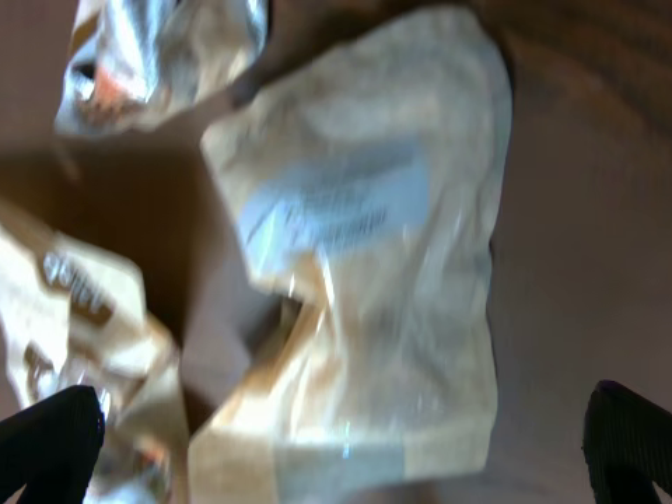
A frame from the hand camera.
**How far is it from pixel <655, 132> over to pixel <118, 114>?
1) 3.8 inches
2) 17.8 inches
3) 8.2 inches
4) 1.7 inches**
3) 8.2 inches

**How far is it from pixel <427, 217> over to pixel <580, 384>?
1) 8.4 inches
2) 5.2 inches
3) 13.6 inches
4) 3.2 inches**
2) 5.2 inches

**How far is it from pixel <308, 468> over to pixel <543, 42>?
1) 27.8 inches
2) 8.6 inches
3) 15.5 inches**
2) 8.6 inches

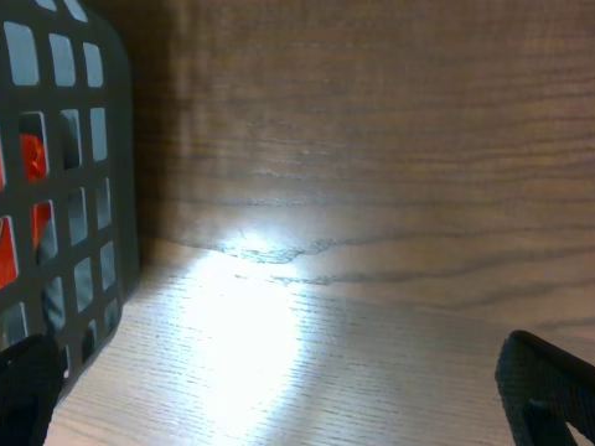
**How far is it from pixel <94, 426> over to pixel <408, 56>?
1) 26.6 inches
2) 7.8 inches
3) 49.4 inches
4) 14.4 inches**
4) 14.4 inches

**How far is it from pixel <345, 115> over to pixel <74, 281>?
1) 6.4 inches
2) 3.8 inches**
1) 6.4 inches

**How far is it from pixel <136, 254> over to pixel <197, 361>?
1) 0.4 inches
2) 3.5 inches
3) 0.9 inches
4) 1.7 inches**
2) 3.5 inches

